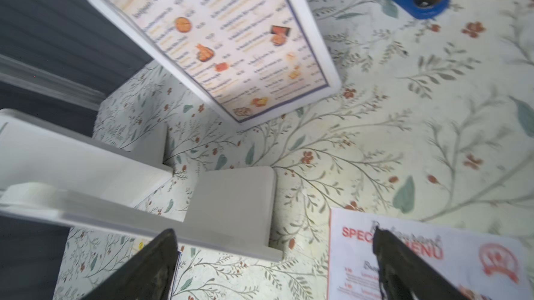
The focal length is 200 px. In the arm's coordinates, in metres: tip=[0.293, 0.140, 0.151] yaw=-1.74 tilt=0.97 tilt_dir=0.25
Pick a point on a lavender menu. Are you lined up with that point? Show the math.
Lavender menu: pixel (436, 261)
Going straight down, the gripper lands at: (351, 227)
Offset right in the image ≈ 0.066 m
Offset up in the image ≈ -0.022 m
Image right, in the arm's axes = (cos(yaw), sin(yaw)) = (cos(-1.74), sin(-1.74)) = (-0.168, -0.986)
Image up, in the arm's axes = (-sin(yaw), cos(yaw)) = (0.986, -0.168)
Move = offset right · image right + offset up · image up = 0.066 · (-0.168, -0.986) + (-0.022) · (0.986, -0.168) = (-0.033, -0.061) m
Goal = tip + move = (0.293, 0.140) + (-0.033, -0.061) = (0.260, 0.079) m
Distance to move = √((-0.033)² + (-0.061)²) = 0.069 m
Lined up (within 0.02 m)? 0.069 ≥ 0.02, so no
